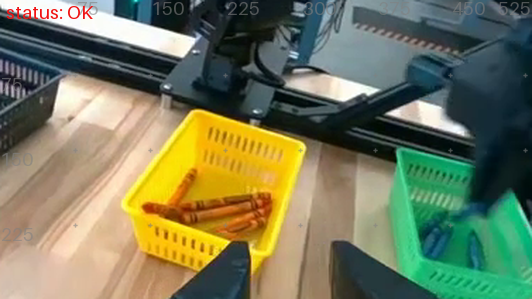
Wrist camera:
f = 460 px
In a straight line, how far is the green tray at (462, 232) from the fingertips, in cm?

Approx. 40.9 centimetres.

